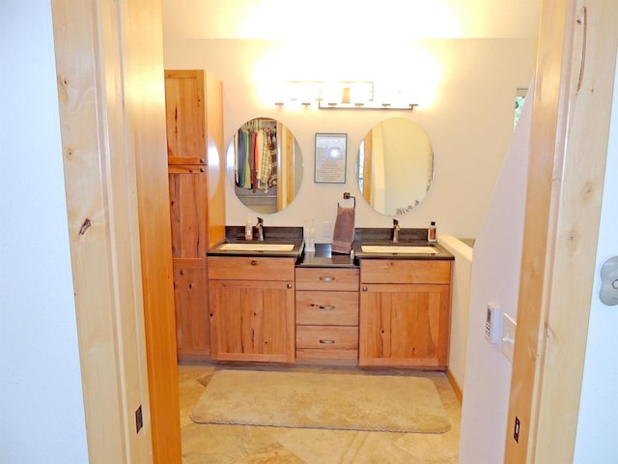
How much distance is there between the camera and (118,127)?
2.78ft

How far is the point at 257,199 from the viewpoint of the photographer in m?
3.45

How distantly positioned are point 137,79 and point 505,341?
1188 millimetres

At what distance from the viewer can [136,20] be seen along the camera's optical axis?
108 centimetres

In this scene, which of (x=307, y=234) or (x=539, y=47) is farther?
(x=307, y=234)

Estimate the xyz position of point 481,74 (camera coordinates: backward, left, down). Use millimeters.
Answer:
(-3217, -1331, -1212)

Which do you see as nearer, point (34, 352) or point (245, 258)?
point (34, 352)

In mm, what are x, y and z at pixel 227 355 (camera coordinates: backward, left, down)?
(-3104, 608, 918)

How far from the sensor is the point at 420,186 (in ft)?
11.0

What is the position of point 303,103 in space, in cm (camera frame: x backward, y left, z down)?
(-330, 4, -101)

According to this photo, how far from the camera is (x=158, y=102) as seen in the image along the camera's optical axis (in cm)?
125

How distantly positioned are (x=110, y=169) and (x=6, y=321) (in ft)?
1.35

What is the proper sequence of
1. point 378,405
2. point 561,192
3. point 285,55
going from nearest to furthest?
point 561,192 < point 378,405 < point 285,55

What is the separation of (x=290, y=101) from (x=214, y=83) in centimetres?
59

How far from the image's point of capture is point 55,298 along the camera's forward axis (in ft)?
2.85

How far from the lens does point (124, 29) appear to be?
864 millimetres

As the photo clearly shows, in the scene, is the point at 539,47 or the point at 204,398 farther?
the point at 204,398

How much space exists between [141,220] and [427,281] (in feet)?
7.35

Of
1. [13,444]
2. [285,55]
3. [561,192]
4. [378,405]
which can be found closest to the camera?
[561,192]

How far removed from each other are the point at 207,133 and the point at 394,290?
5.69 ft

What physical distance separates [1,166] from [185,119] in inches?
88.0

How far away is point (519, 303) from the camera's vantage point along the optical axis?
3.16 ft

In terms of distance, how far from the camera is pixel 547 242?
0.81m
